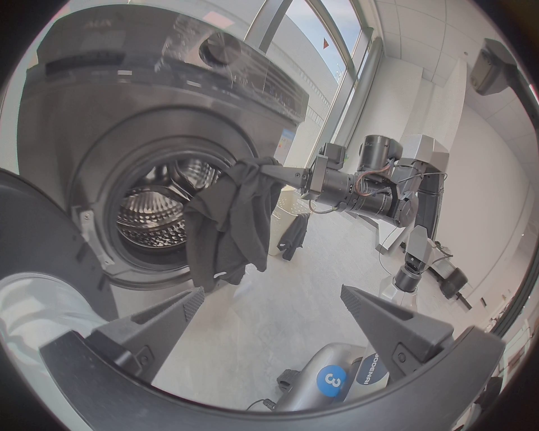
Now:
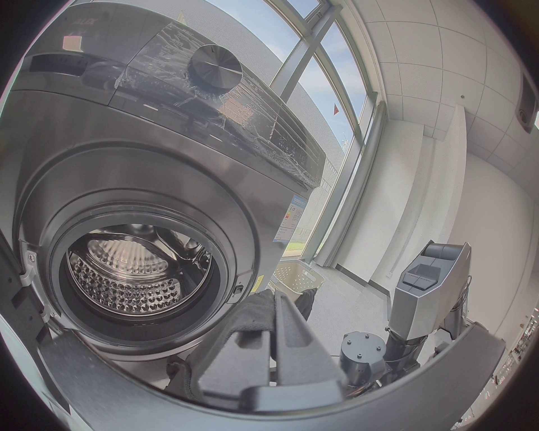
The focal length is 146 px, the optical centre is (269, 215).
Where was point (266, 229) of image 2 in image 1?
[264, 155]
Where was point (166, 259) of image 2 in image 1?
[181, 202]
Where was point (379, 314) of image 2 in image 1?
[368, 242]
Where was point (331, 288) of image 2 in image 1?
[326, 219]
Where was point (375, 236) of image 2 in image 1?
hidden
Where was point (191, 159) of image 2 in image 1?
[212, 111]
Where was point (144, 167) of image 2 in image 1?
[183, 121]
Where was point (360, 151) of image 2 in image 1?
[353, 85]
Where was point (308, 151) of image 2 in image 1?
[293, 93]
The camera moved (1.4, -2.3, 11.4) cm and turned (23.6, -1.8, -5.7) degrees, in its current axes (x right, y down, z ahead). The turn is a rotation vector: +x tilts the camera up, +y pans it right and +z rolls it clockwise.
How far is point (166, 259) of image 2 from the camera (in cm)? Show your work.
Match in image 1: (181, 202)
Lens distortion: too large to triangulate
Estimated depth ≈ 45.9 cm
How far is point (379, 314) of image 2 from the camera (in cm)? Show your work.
Match in image 1: (368, 242)
Lens distortion: too large to triangulate
Estimated depth ≈ 121.8 cm
